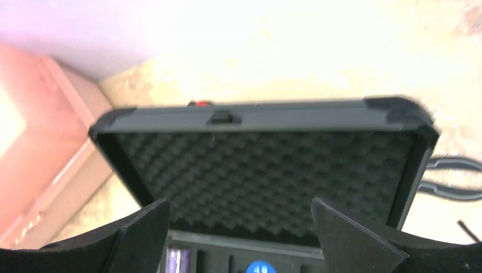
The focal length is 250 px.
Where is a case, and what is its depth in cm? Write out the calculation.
Pixel: (240, 161)
Edge pixels: (132, 193), (419, 181)
Size in pixels = √((419 - 132)² + (193 - 181)²) = 287 px
Actual size ≈ 33.5 cm
Distance = focal length · actual size / size in pixels = 250 · 33.5 / 287 = 29.2 cm
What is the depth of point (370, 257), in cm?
7.9
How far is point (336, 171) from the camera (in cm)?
25.5
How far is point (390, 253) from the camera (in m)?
0.068
